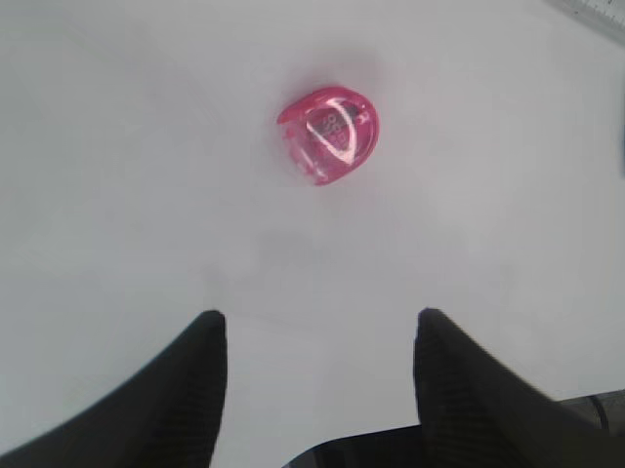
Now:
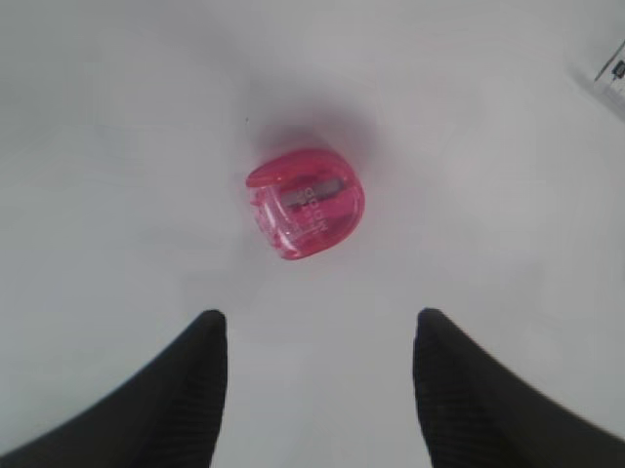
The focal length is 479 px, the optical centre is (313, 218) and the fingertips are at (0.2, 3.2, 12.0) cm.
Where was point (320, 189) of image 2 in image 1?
[342, 117]
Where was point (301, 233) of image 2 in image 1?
[328, 159]
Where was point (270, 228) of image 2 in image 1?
[302, 158]
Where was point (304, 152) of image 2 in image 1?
[323, 89]
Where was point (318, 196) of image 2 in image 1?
[340, 122]
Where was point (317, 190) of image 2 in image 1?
[339, 117]
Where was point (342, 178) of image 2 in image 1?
[359, 106]
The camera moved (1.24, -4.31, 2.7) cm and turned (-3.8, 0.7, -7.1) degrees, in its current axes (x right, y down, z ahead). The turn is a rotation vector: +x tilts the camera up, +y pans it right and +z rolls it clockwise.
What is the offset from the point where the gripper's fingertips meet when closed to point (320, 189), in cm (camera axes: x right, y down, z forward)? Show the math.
Same point in image 1: (342, 117)
Lens distortion: small
Corrected for the turn = (342, 117) rotated by (3.8, -0.7, 7.1) degrees = (351, 88)
Parallax in y = 88 − 189 = -101 px
Pixels from centre = 88 − 218 = -130 px
Depth = (focal length × move down − pixels from centre × move ahead) / parallax = (479 × (-4.31) − (-130) × 2.7) / (-101) = (-2064.49 − (-351)) / (-101) = -1713.49 / (-101) = 17.0 cm
Right of the camera = (x − centre x) × depth / focal length = (320 − 313) × 17.0 / 479 = 0.2 cm
Down from the camera = (y − centre y) × depth / focal length = (189 − 218) × 17.0 / 479 = -1.0 cm
From the fingertips = (right, down, depth) − fingertips = (0.2, -1.0, 17.0) − (0.2, 3.2, 12.0) = (0.0, -4.2, 5.0) cm
Would closing now pinch that exact spot? no
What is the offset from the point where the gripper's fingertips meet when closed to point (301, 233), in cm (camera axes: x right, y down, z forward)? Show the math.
Same point in image 1: (328, 159)
Lens distortion: small
Corrected for the turn = (328, 159) rotated by (3.8, -0.7, 7.1) degrees = (332, 129)
Parallax in y = 129 − 233 = -104 px
Pixels from centre = 129 − 218 = -89 px
Depth = (focal length × move down − pixels from centre × move ahead) / parallax = (479 × (-4.31) − (-89) × 2.7) / (-104) = (-2064.49 − (-240.3)) / (-104) = -1824.19 / (-104) = 17.5 cm
Right of the camera = (x − centre x) × depth / focal length = (301 − 313) × 17.5 / 479 = -0.4 cm
Down from the camera = (y − centre y) × depth / focal length = (233 − 218) × 17.5 / 479 = 0.5 cm
From the fingertips = (right, down, depth) − fingertips = (-0.4, 0.5, 17.5) − (0.2, 3.2, 12.0) = (-0.6, -2.7, 5.5) cm
Would closing now pinch that exact spot? no
